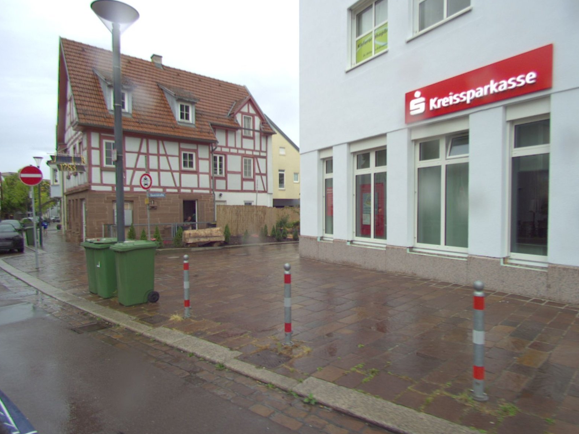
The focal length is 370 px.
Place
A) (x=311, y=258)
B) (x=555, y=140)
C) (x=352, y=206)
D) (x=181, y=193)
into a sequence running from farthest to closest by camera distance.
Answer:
(x=181, y=193), (x=311, y=258), (x=352, y=206), (x=555, y=140)

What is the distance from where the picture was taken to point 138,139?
18.5m

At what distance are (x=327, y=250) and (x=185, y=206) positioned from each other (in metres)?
14.6

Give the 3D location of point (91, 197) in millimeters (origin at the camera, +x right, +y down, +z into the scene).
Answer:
(-9135, -871, 17151)

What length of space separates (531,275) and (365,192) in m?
4.75

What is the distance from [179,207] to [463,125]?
51.9 ft

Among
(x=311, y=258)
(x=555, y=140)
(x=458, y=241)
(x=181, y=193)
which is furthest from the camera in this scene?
(x=181, y=193)

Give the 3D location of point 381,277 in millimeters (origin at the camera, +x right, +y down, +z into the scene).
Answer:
(2149, 1366, 8600)

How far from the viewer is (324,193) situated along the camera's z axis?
37.1ft

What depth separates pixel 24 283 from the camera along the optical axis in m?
8.73

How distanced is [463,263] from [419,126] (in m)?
2.98

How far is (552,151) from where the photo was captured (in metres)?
5.71

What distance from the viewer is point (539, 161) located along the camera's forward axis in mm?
6387

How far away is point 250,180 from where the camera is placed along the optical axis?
80.3ft

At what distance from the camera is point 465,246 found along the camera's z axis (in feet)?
23.8

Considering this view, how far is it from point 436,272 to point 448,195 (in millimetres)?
1567

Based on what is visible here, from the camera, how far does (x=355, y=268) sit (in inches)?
378

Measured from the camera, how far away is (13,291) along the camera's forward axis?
7.74 metres

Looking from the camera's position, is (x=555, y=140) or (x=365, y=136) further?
(x=365, y=136)

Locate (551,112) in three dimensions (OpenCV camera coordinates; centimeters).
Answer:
(424, -165, 594)

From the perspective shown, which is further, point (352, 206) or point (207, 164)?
point (207, 164)

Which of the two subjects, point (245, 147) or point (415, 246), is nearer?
point (415, 246)

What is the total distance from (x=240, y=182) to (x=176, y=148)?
527cm
